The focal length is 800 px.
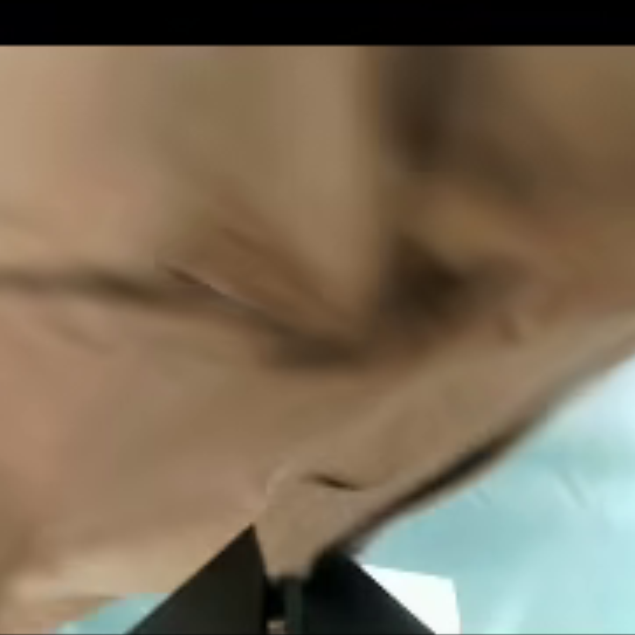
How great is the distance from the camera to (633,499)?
0.848ft

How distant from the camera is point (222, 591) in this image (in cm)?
14.4

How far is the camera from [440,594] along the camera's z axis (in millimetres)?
307

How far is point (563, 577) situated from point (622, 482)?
0.04m

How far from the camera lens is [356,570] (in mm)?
157

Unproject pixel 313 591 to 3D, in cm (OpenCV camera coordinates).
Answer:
(-0.1, 5.1, 14.7)

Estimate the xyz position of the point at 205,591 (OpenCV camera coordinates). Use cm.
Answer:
(-2.1, 5.0, 14.4)

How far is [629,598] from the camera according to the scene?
272 millimetres

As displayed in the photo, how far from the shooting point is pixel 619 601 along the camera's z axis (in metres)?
0.27

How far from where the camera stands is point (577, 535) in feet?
0.89

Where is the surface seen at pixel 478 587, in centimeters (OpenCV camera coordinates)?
(6.0, 10.1, 29.7)

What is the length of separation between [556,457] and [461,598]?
0.07 meters

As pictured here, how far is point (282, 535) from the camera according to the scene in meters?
0.18

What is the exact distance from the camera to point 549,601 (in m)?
0.28

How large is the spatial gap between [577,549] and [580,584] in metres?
0.01
